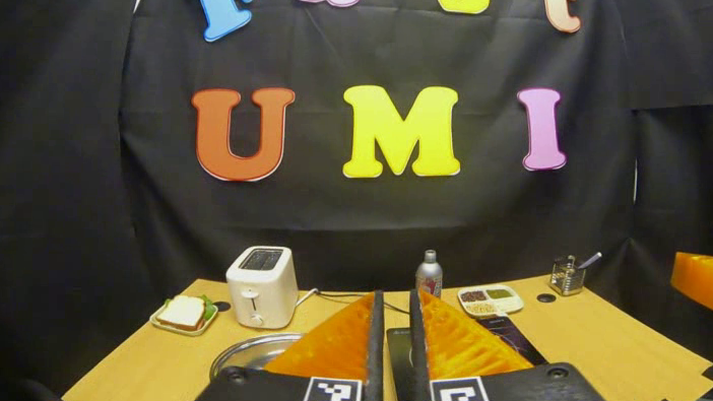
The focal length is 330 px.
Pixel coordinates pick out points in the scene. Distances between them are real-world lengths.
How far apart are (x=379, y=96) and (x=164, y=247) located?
2.905 feet

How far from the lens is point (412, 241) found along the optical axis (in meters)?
0.945

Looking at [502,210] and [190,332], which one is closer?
[190,332]

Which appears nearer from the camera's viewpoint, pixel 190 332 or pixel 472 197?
pixel 190 332

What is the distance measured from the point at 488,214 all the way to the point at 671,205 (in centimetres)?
64.3

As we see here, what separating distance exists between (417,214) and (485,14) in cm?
77.8

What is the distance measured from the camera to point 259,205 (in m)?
0.928

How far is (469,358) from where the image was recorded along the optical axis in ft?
0.282

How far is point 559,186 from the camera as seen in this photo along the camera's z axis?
3.032 ft

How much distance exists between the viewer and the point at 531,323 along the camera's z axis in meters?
0.601

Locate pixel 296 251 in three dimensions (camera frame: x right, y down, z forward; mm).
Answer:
(-181, 173, 946)

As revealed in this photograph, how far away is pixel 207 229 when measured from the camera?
0.937m

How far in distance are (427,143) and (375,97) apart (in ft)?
0.700

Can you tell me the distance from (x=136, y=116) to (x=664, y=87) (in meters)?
1.755

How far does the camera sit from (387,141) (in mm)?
908

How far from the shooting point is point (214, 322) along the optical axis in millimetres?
684

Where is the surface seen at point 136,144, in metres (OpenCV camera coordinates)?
(-0.738, -0.170, 0.886)

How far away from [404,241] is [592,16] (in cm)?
114.3

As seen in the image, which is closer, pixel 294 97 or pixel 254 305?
pixel 254 305

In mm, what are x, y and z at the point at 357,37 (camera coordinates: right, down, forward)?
(-13, -547, 855)

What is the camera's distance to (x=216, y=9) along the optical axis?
0.833 metres
